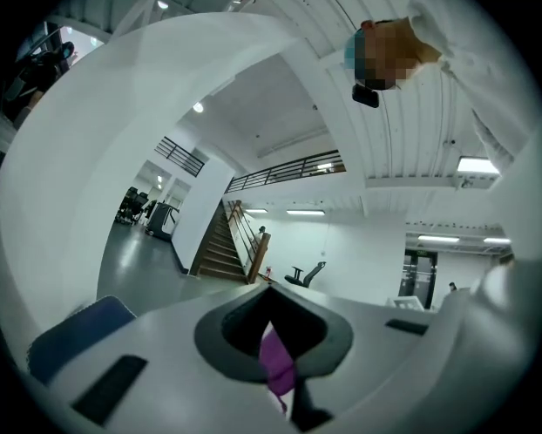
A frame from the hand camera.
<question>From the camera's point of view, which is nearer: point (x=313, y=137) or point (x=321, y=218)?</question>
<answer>Point (x=321, y=218) sits closer.</answer>
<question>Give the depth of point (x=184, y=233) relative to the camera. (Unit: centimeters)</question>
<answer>Its depth is about 252cm.</answer>
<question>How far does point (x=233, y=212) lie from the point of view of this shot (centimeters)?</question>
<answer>I'd say 430cm.</answer>
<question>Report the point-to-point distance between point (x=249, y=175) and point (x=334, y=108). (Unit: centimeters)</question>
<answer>About 396cm apart.</answer>
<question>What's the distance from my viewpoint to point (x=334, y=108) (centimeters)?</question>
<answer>The camera is 125cm from point (x=334, y=108).</answer>
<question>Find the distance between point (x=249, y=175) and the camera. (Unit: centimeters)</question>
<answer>Depth: 487cm.</answer>
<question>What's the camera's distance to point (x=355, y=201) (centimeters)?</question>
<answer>Depth: 296cm.</answer>
